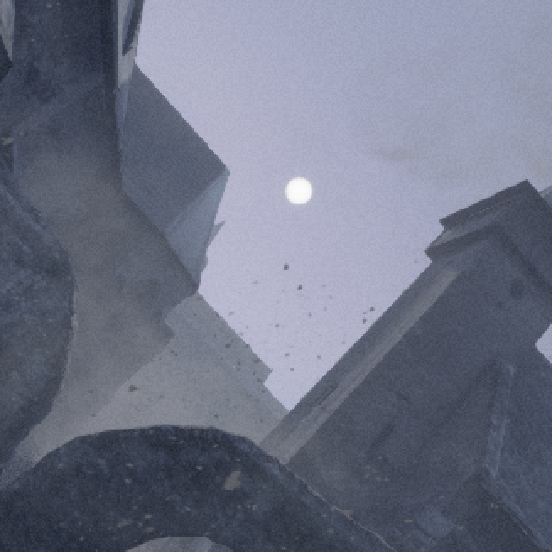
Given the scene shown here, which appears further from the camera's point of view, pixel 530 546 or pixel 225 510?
pixel 530 546

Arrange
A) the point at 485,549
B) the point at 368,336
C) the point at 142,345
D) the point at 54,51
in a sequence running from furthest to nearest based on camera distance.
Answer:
the point at 142,345, the point at 368,336, the point at 485,549, the point at 54,51

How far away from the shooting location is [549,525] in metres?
12.3

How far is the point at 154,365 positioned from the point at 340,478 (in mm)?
22681

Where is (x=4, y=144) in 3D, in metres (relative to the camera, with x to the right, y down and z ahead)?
(-4.96, -2.38, 9.84)

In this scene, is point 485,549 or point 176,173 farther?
point 176,173

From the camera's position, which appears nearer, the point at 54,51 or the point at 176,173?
the point at 54,51

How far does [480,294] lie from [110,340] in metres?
12.6

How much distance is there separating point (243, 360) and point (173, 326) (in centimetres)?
1518

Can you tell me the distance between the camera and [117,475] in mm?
6650

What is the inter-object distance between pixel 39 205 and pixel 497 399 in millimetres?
13327

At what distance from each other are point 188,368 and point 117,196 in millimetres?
19241

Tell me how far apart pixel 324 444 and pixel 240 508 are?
274 inches

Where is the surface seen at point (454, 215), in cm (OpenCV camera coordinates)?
(634, -212, 1932)

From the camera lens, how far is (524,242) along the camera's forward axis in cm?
1602

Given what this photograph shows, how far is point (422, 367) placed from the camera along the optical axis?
1462cm

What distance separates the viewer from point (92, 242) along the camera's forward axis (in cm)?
1904

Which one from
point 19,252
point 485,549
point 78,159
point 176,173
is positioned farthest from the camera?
point 176,173

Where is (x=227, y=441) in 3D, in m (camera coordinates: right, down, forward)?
(-0.65, 2.19, 7.05)

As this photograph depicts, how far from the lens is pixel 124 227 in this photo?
19.2m

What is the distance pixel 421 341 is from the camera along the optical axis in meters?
14.7

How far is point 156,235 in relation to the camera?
19.3 metres

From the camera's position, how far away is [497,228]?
15962 mm
